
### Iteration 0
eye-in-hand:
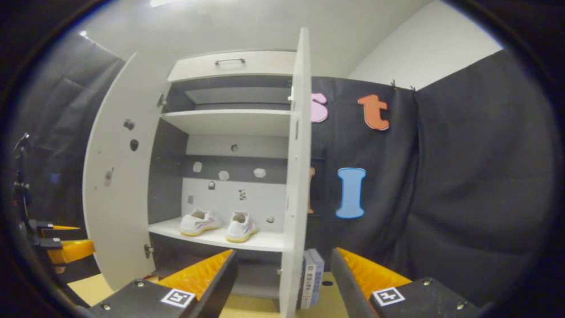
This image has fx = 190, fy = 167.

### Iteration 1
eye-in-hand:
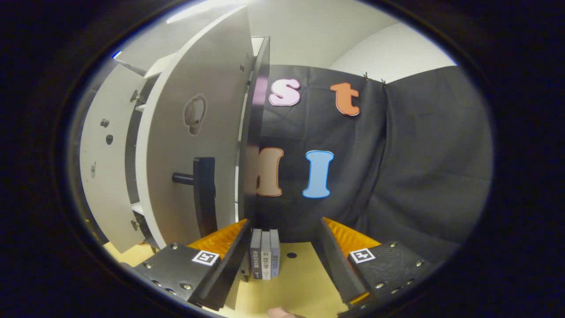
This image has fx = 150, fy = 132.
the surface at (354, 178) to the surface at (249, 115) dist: 0.737 m
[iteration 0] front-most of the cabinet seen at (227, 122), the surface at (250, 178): the cabinet seen at (227, 122)
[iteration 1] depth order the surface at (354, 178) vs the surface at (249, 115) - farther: the surface at (354, 178)
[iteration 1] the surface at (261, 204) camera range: 0.830 m
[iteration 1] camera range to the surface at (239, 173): 0.317 m
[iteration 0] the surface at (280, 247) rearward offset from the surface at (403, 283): 0.393 m
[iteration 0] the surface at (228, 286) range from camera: 0.097 m
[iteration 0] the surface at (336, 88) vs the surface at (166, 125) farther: the surface at (336, 88)
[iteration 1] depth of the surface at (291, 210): 0.834 m
